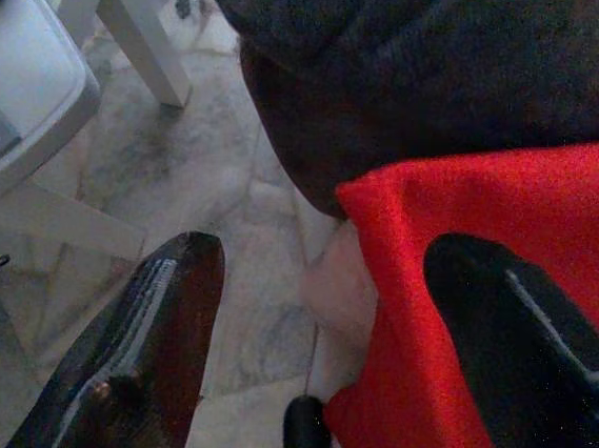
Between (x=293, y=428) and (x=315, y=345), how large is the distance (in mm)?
121

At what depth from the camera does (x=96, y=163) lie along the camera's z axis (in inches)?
29.45

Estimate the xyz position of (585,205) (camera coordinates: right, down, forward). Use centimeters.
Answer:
(9.8, -0.6, 14.4)

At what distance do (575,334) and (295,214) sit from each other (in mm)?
644

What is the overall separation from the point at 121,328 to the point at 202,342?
0.03 metres

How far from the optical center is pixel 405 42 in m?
0.14

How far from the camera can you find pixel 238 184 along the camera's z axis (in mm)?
725

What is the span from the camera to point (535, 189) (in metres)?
0.15

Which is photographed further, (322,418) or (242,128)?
(242,128)

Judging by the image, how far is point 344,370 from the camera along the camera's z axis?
64.3cm

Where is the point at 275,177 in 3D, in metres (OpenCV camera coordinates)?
(-0.042, -0.080, 0.724)

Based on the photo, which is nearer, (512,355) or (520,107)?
(512,355)

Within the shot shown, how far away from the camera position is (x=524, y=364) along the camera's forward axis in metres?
0.07

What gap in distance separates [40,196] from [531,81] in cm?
45.2

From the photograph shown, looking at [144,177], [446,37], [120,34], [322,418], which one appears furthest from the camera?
[144,177]

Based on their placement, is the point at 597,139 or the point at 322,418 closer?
the point at 597,139

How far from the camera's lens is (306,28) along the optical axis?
0.464ft

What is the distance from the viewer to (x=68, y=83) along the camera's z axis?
333 mm

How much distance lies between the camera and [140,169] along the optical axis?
742 mm

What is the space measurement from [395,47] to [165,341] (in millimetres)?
116

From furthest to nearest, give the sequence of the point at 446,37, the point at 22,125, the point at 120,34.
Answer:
the point at 120,34 → the point at 22,125 → the point at 446,37

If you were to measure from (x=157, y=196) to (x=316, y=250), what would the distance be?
0.29 meters

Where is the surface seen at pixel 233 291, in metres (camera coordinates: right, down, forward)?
(-0.106, 0.108, 0.681)
